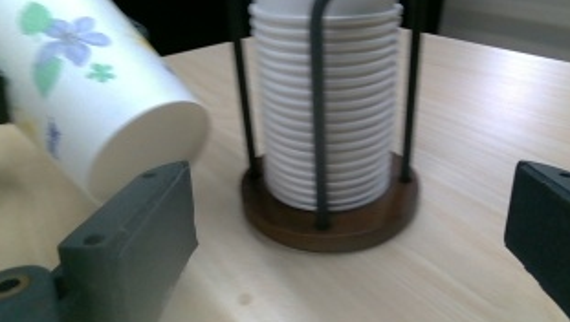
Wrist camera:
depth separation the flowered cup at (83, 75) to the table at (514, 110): 18.5 cm
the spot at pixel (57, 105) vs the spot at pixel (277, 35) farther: the spot at pixel (277, 35)
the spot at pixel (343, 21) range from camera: 16.3 cm
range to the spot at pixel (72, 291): 6.4 cm
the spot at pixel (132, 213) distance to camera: 7.2 cm
